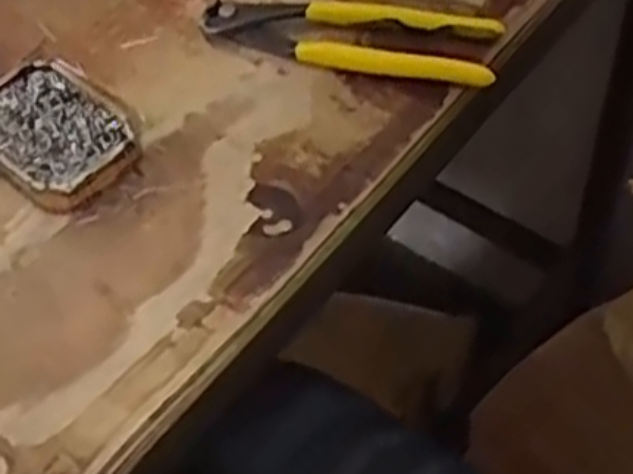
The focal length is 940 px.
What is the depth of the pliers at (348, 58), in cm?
52.8
